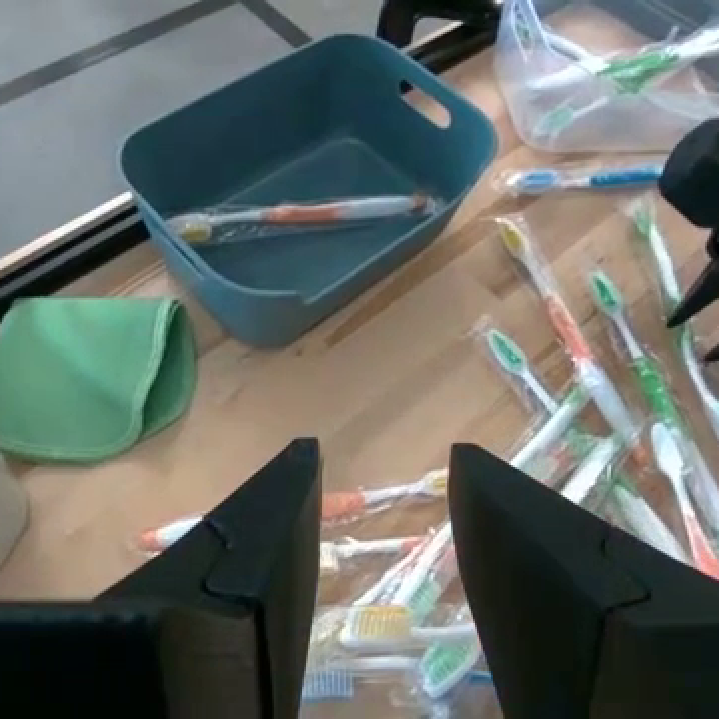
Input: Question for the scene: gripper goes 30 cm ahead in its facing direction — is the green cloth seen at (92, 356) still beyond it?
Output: no
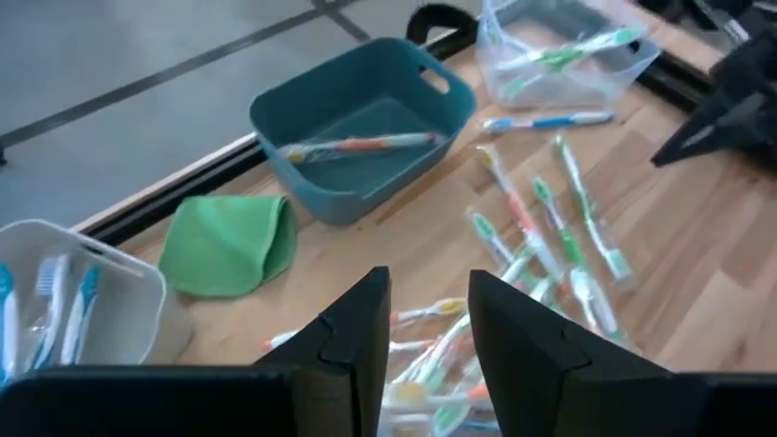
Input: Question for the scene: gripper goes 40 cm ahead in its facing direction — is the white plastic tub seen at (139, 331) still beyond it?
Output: no
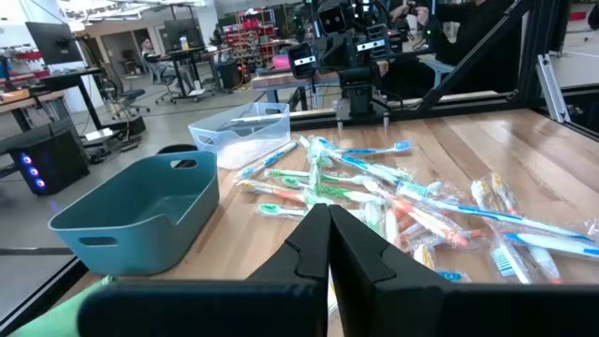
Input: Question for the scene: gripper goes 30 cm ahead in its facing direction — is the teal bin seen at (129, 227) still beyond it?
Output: no
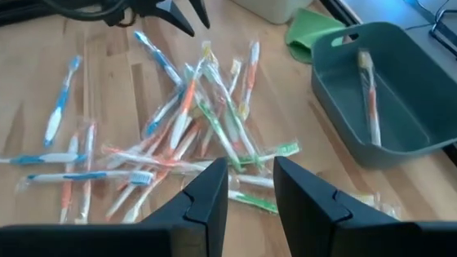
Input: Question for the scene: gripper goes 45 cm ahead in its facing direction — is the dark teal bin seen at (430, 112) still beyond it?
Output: no
